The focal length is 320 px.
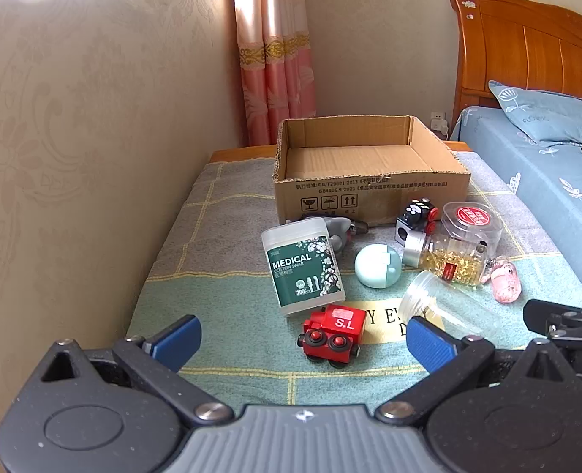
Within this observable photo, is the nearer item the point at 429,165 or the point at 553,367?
the point at 553,367

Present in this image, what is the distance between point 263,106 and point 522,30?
1.332 meters

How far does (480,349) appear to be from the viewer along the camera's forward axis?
0.080 m

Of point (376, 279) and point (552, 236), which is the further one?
point (552, 236)

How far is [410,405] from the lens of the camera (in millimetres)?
58

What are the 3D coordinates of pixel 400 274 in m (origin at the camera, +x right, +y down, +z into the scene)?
(0.116, 0.040, 0.321)

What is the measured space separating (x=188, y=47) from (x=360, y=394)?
2.032ft

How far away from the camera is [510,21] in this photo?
0.940 metres

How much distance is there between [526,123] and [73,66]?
1374mm

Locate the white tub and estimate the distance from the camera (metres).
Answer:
(303,266), 0.284 metres

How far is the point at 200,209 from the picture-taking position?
469mm

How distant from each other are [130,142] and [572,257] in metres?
0.955

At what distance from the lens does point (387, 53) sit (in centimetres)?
126.4

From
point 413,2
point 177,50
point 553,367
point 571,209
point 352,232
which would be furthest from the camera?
point 413,2

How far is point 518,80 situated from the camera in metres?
1.061

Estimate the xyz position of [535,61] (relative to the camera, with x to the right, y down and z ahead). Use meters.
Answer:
(1.163, -0.862, 0.991)

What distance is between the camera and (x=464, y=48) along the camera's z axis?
1.055 meters

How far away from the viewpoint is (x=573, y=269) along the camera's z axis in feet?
1.795
